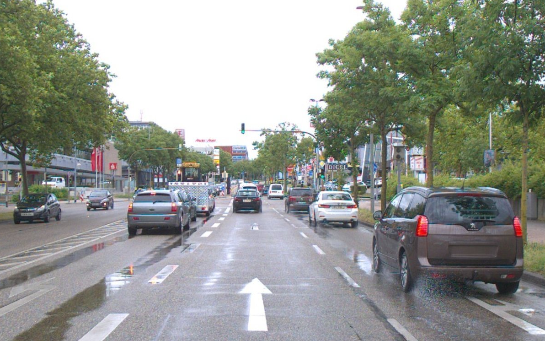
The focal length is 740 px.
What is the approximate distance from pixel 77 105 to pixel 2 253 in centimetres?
2363

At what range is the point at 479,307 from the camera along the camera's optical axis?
33.0ft

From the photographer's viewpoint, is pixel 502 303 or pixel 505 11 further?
pixel 505 11

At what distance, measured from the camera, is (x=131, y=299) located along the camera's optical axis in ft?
33.7

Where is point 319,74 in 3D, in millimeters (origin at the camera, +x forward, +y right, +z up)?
(32122, 2052, 3974)

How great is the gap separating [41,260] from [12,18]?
2189cm

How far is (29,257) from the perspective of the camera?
16.8 metres

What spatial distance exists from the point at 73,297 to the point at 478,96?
10538mm

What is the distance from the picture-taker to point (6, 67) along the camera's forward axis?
29291 millimetres

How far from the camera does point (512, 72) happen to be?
15.4 metres

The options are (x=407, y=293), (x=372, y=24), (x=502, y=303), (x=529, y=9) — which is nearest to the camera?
(x=502, y=303)

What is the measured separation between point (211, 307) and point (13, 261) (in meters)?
8.04

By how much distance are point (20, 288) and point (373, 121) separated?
26658mm

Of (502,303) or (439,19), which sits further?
(439,19)

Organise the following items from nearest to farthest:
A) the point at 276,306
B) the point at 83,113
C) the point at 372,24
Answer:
the point at 276,306 < the point at 372,24 < the point at 83,113

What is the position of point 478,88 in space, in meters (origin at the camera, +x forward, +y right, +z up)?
(17.05, 4.76, 1.80)

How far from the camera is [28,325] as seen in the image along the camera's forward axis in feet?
27.8

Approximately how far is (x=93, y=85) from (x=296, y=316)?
34.0 metres

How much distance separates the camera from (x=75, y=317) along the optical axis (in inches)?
351

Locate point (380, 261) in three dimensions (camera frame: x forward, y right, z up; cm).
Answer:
(1421, 208, -167)

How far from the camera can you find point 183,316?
9.19m

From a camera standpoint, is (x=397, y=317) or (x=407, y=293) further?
(x=407, y=293)

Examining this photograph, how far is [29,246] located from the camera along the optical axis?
20.0 metres
